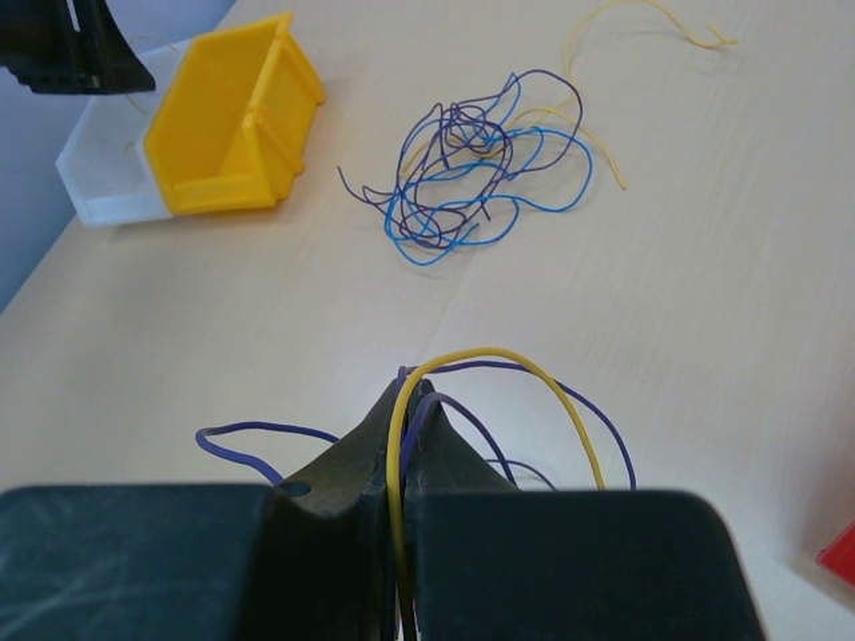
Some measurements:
1. What distance is the yellow bin located at (227,134) from the camera at, in cm?
About 54.5 cm from the camera.
2. Does the yellow bin located at (227,134) measure less than 8 cm from side to side? (yes/no)
No.
